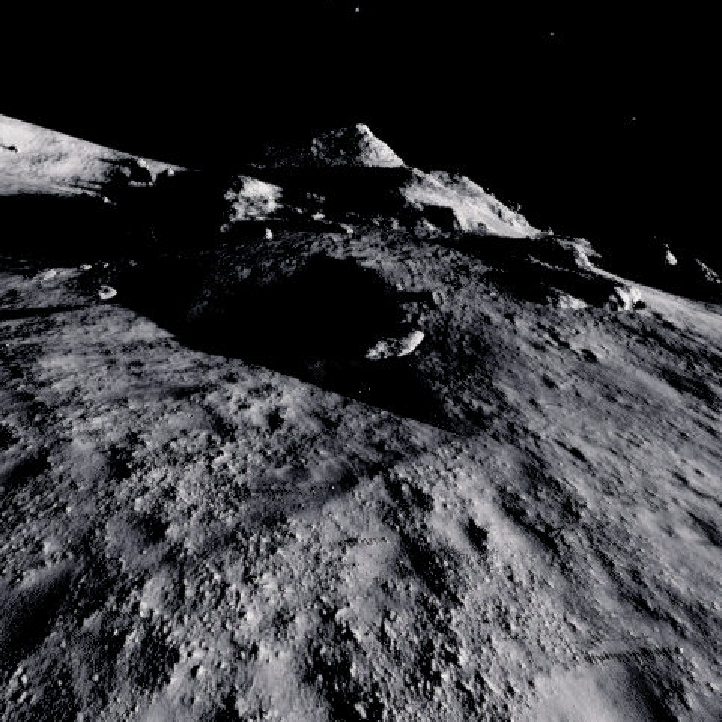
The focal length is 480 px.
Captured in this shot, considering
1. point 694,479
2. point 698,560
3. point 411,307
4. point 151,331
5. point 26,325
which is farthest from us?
point 411,307

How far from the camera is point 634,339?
20.2 meters

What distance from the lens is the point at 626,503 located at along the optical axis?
8.11 meters

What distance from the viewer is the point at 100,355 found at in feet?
35.2

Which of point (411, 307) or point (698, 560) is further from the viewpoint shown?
point (411, 307)

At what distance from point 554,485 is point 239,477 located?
205 inches

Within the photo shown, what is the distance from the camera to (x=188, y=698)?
354cm

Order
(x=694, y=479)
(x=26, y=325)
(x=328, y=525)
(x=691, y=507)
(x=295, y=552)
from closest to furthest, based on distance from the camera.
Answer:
(x=295, y=552) < (x=328, y=525) < (x=691, y=507) < (x=694, y=479) < (x=26, y=325)

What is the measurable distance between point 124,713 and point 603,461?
29.4 feet

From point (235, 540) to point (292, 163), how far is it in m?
46.2

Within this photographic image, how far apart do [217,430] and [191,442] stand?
676 millimetres

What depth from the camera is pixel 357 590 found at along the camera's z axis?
5001mm

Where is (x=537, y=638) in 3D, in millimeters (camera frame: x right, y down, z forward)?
(1879, 2983, 5146)

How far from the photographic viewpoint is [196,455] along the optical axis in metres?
6.83

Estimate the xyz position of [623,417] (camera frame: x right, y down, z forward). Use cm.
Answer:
(631, 140, 1217)

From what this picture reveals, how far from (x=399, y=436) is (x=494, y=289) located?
1588 cm

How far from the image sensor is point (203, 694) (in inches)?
142

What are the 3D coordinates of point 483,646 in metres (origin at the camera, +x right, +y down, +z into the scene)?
(1.23, 2.90, 4.83)

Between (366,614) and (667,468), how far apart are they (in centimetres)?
782

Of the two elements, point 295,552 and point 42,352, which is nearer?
point 295,552

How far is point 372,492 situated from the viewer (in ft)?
22.0

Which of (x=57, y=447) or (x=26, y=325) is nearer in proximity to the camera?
(x=57, y=447)

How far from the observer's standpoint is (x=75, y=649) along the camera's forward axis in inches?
144
